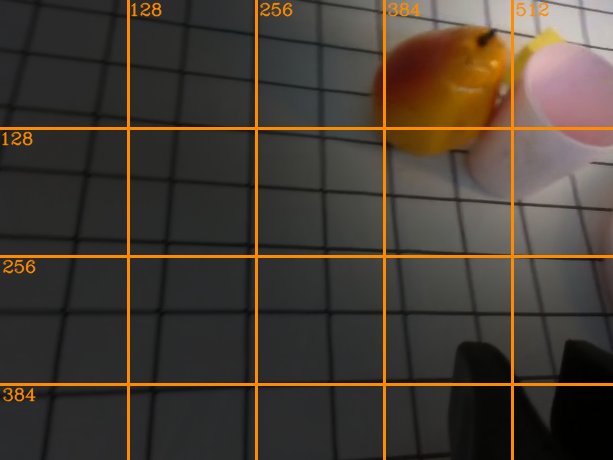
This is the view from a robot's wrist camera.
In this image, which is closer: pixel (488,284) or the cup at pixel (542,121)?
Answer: the cup at pixel (542,121)
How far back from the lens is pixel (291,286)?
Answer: about 0.369 metres
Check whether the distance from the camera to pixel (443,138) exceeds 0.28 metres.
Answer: yes
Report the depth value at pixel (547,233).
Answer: about 0.439 metres
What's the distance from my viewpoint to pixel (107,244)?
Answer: about 0.350 metres
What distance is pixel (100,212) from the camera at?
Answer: about 0.358 metres
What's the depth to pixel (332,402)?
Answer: about 0.343 metres
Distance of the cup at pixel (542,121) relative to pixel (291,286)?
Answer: about 0.180 metres
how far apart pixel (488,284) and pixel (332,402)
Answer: about 0.143 metres
